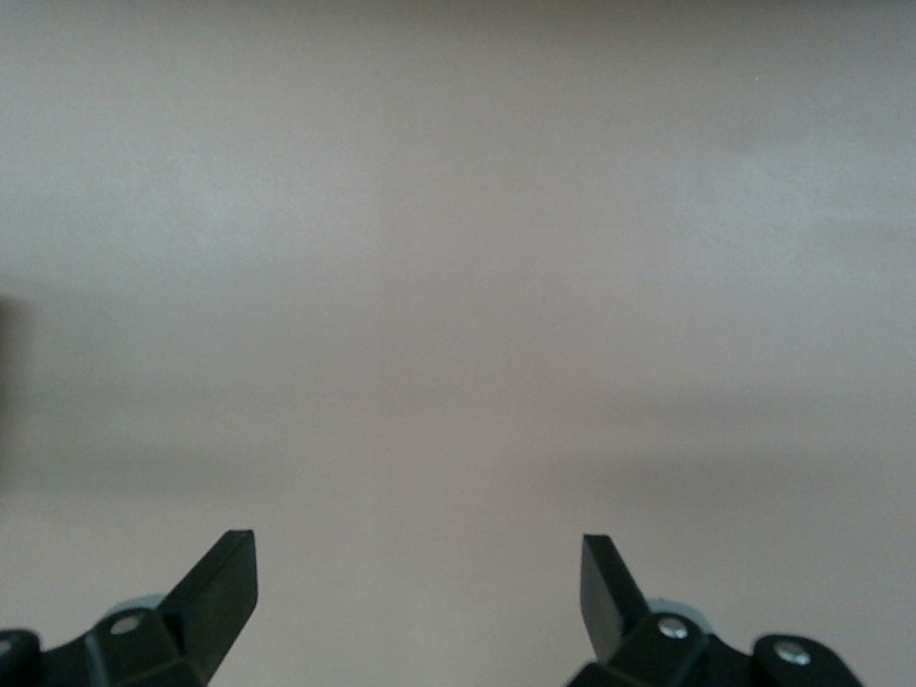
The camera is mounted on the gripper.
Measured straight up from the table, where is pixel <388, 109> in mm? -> 0
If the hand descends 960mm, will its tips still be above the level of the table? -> no
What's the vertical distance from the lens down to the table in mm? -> 567
